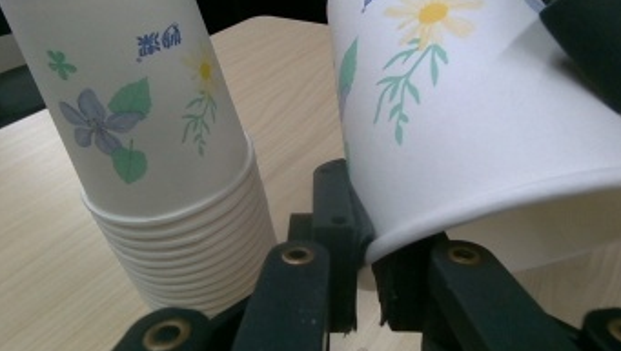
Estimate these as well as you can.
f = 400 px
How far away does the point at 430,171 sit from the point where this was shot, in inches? About 2.8 in.
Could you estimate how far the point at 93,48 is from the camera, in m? About 0.112 m.
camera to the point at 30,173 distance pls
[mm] About 356 mm.
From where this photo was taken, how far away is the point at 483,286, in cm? About 6.2 cm.
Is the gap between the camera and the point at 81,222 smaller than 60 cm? Yes.
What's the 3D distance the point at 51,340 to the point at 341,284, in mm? About 223 mm.
